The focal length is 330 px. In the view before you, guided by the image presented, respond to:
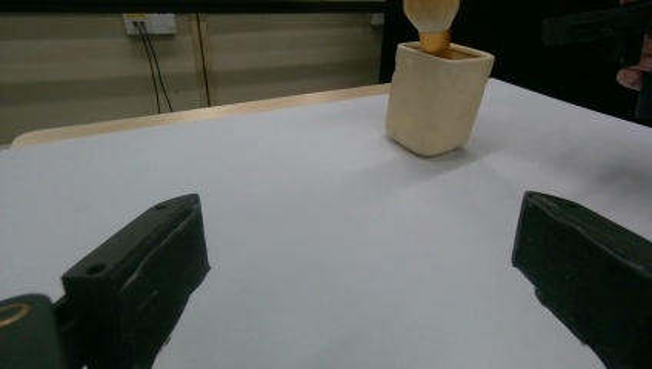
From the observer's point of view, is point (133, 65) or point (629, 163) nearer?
point (629, 163)

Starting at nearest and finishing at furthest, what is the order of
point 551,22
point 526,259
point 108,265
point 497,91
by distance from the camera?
point 108,265
point 526,259
point 551,22
point 497,91

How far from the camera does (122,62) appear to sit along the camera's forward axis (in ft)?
4.082

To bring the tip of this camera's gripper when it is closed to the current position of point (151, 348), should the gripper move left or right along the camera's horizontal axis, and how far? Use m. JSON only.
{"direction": "left", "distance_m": 0.047}

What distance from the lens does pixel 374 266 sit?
9.33 inches

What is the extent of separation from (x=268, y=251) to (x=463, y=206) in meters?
0.182

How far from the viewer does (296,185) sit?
1.039ft

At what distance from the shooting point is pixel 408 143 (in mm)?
380

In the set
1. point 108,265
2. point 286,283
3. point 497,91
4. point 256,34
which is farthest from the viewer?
point 256,34

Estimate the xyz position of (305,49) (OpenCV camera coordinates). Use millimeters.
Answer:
(-105, -662, 1635)

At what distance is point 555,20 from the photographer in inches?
11.40

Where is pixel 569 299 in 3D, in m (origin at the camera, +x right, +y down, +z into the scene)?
(0.053, 0.025, 0.072)

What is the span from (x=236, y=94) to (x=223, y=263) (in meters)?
1.467

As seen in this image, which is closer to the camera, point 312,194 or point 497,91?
point 312,194

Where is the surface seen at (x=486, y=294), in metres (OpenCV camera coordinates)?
(0.107, 0.074, 0.223)

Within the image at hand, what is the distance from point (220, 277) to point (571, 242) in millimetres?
200

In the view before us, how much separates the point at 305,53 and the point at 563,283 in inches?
67.58

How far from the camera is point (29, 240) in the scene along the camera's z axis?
0.778 feet

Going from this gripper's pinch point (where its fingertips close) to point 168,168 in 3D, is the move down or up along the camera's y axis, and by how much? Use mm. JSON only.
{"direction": "up", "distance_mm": 24}

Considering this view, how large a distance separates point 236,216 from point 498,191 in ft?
0.831

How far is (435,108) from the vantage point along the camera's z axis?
0.340m

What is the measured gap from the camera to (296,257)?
9.44 inches

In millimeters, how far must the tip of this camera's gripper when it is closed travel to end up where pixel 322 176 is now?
221

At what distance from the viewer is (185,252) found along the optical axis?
0.082m

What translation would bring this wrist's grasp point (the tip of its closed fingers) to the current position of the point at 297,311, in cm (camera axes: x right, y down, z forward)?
(-2.7, 7.0, 9.0)

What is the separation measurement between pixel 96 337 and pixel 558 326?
0.244 meters

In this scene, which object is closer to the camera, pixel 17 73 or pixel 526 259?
pixel 526 259
